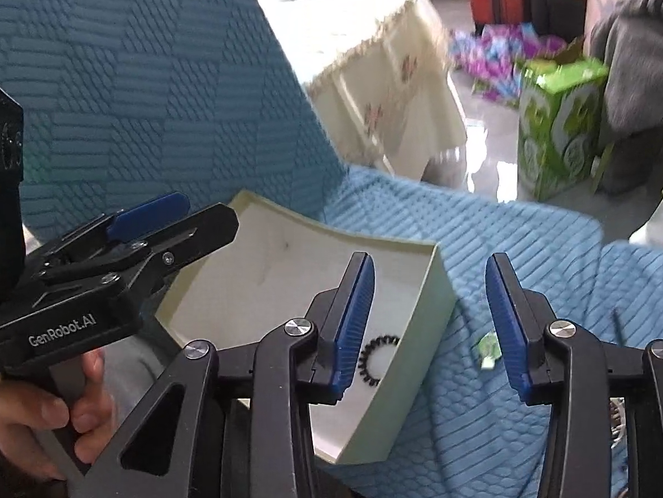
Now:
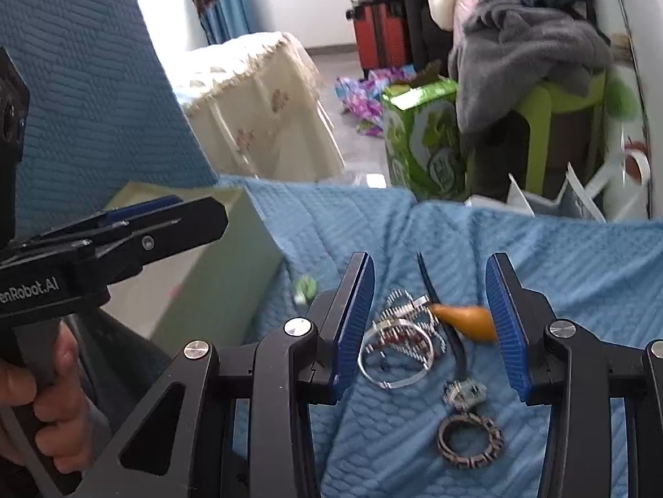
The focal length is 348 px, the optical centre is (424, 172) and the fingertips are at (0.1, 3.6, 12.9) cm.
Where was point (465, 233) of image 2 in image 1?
[658, 287]
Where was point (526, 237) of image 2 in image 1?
out of view
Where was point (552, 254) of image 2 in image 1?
out of view
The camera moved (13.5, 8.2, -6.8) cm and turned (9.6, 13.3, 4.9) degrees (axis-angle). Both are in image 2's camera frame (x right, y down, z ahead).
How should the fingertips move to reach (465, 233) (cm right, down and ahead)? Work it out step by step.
In image 1: (658, 287)
Lens distortion: too large to triangulate
Depth by eye: about 37.3 cm
Right of the camera = (x - centre x) * depth / focal length = (465 - 424) * 37.3 / 348 = 4.4 cm
Down from the camera = (y - centre y) * depth / focal length = (233 - 172) * 37.3 / 348 = 6.5 cm
From the fingertips = (right, down, depth) - fingertips = (4.4, 6.5, 37.3) - (0.1, 3.6, 12.9) = (4.3, 2.9, 24.4) cm
Would closing now pinch that exact spot? no
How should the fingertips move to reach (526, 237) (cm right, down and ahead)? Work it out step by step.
In image 1: out of view, so can't triangulate
Depth by eye: about 37.1 cm
Right of the camera: about 11.3 cm
Down from the camera: about 7.2 cm
From the fingertips = (right, down, depth) - fingertips = (11.3, 7.2, 37.1) - (0.1, 3.6, 12.9) = (11.2, 3.6, 24.2) cm
Would closing now pinch that exact spot? no
